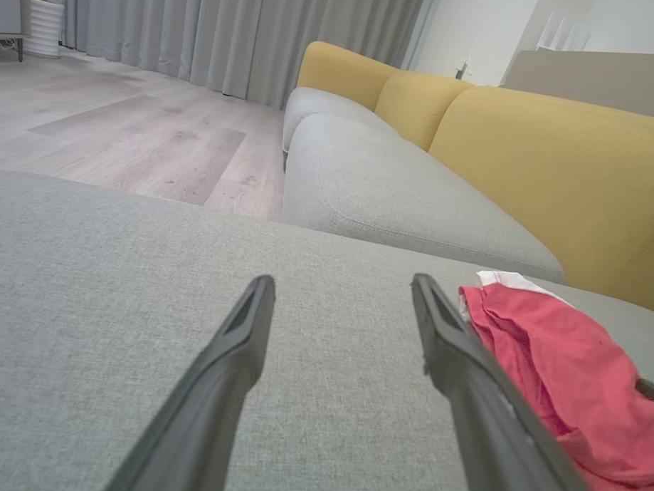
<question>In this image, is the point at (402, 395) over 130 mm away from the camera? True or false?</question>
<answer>true</answer>
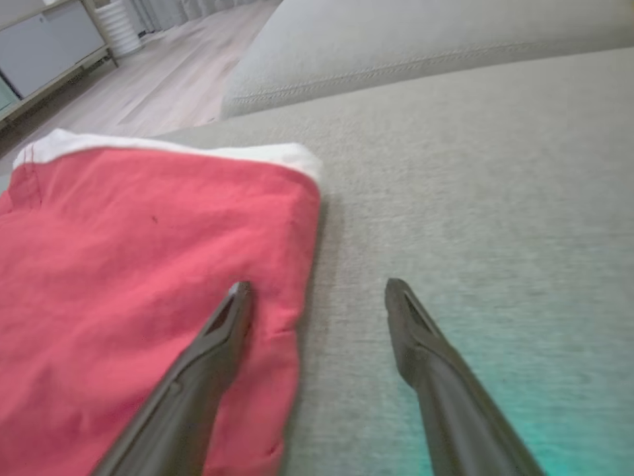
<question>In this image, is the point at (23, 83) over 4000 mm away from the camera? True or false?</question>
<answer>false</answer>
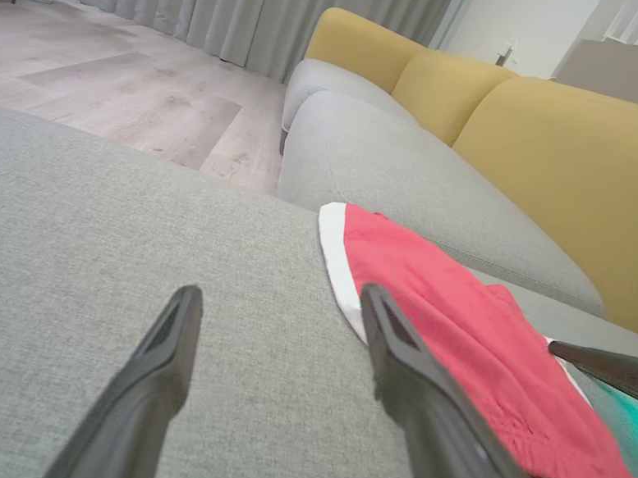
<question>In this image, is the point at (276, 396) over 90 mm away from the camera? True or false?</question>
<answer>true</answer>
